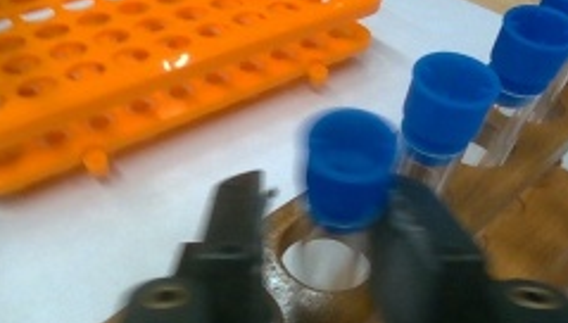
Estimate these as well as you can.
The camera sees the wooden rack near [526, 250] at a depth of 0.21 m.
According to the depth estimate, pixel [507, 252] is 0.21 m from the camera.
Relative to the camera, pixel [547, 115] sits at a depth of 0.16 m.
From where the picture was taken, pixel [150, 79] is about 0.24 m away.
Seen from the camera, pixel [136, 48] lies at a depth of 0.25 m.
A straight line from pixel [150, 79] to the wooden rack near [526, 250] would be 0.18 m long.
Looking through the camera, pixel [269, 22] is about 0.27 m away.
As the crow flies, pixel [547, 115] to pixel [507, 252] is 0.07 m.
